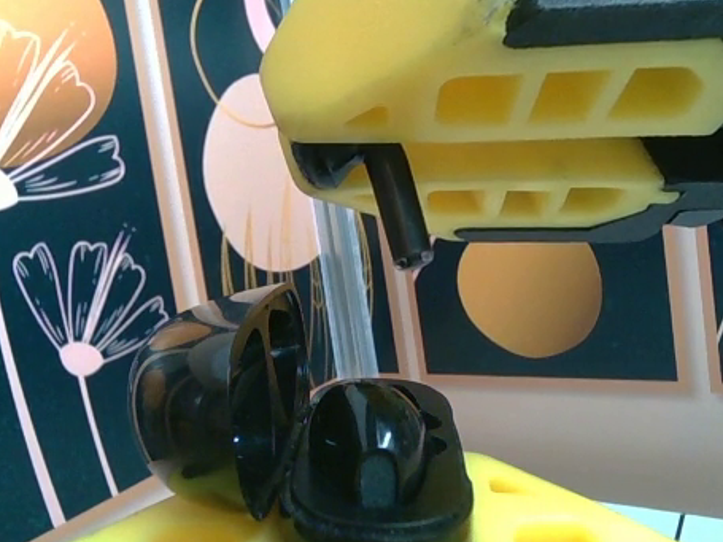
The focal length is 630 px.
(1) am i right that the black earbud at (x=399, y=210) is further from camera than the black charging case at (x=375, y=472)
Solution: yep
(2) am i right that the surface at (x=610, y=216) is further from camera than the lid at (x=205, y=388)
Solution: yep
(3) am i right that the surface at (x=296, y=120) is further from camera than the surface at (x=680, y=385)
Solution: nope
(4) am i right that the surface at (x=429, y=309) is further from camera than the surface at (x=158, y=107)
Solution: yep
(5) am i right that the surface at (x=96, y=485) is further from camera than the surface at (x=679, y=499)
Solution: nope
